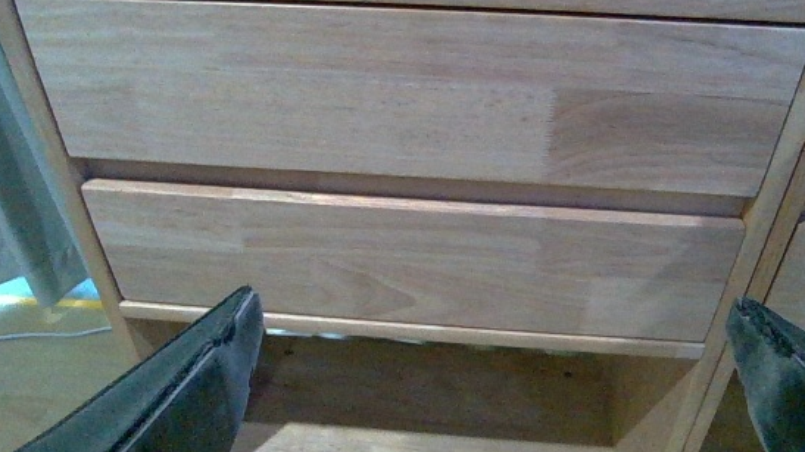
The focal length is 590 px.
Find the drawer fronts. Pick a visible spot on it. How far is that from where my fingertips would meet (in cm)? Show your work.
Where the fingertips would meet: pixel (492, 314), depth ~ 10.2 cm
Drawer fronts: pixel (412, 87), depth ~ 42.1 cm
Forward = object depth - fingertip depth = 42.1 - 10.2 = 31.9 cm
Right of the fingertips ~ -2.9 cm
Down from the fingertips ~ -9.5 cm
Straight-line distance = sqrt(forward**2 + right**2 + down**2) = sqrt(31.9**2 + (-2.9)**2 + (-9.5)**2) = 33.4 cm
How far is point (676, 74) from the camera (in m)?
0.398
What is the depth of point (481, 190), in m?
0.473
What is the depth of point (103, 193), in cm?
50.3
